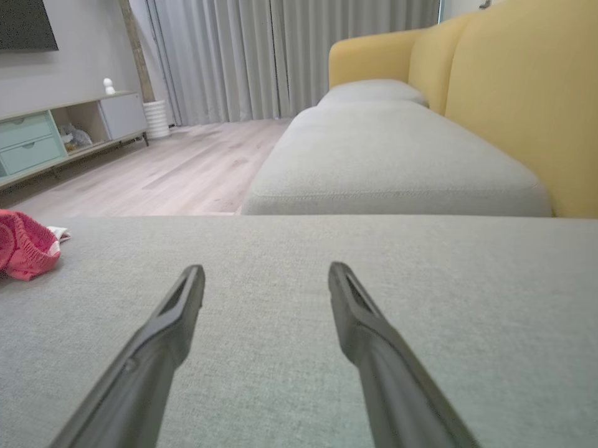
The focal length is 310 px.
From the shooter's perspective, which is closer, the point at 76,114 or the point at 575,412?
the point at 575,412

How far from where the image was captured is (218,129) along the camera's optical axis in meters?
3.394

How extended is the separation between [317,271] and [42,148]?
7.902ft

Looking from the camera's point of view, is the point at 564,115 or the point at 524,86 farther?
the point at 524,86

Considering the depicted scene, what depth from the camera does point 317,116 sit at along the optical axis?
1215 mm

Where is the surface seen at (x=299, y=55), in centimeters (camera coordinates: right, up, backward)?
(-0.2, 178.9, -342.2)

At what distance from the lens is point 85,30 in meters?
2.592

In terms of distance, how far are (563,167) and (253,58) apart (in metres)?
3.522

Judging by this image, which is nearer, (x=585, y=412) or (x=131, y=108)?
(x=585, y=412)

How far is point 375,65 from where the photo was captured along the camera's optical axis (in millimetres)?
2591

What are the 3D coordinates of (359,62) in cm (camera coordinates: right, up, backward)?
(47.6, 129.2, -262.7)

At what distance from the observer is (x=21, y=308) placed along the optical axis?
253 millimetres

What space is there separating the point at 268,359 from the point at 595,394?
7.33 inches

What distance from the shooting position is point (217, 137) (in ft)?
9.862

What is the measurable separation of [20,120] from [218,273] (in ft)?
7.581

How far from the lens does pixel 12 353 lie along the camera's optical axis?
206 mm

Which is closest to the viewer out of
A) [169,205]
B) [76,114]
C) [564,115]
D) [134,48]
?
[564,115]

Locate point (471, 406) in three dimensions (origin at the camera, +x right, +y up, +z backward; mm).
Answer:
(95, -101, -171)

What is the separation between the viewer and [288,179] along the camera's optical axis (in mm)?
633

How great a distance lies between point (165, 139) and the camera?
3157mm

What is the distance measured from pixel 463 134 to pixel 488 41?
0.420m

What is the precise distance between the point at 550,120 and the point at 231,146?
225.4cm

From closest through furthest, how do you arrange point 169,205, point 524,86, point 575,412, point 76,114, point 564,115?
1. point 575,412
2. point 564,115
3. point 524,86
4. point 169,205
5. point 76,114
